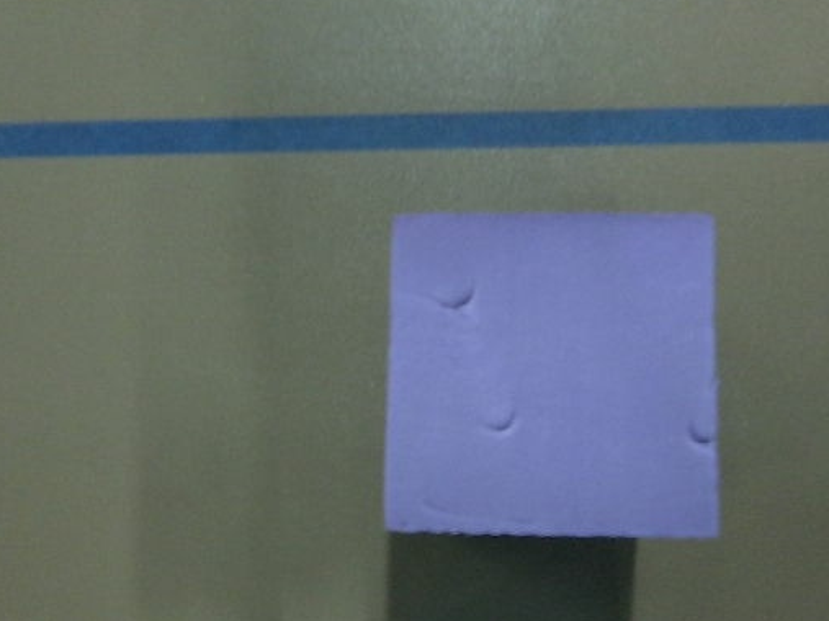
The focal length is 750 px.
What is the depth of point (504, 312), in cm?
14.2
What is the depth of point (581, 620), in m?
0.193
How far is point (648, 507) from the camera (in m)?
0.137
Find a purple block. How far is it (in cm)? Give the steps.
Pixel: (553, 344)
Endpoints: (389, 375), (715, 375)
Apparent span = 715 − 389 = 326 px
Actual span ≈ 6.0 cm
Depth = focal length × actual span / apparent span = 750 × 6.0 / 326 = 13.8 cm
